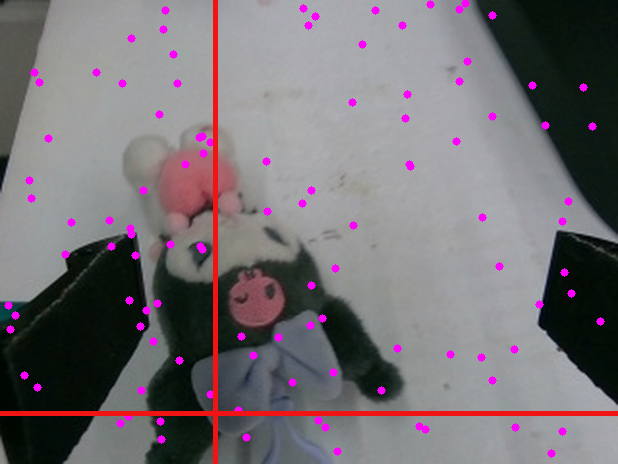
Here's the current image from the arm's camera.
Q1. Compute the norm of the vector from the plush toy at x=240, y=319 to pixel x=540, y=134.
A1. 8.4 in

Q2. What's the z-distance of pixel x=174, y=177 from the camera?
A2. 6.2 in

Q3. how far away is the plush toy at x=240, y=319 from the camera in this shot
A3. 5.2 in

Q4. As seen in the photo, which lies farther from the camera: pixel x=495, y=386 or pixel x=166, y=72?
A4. Pixel x=166, y=72

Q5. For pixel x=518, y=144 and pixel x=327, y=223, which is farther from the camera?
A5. Pixel x=518, y=144

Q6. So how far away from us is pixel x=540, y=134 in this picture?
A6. 9.8 in

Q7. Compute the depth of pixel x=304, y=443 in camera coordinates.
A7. 6.3 in

